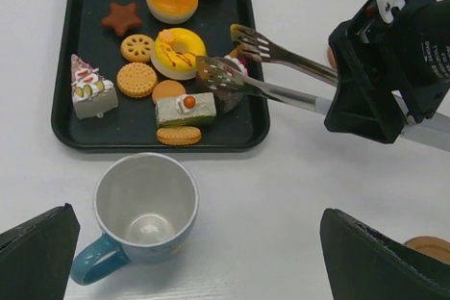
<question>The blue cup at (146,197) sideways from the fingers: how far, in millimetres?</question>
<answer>59 millimetres to the left</answer>
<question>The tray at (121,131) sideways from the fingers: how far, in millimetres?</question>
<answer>101 millimetres to the left</answer>
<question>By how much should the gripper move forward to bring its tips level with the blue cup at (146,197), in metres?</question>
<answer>About 0.143 metres</answer>
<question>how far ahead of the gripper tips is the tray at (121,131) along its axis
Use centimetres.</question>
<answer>About 24.7 centimetres</answer>
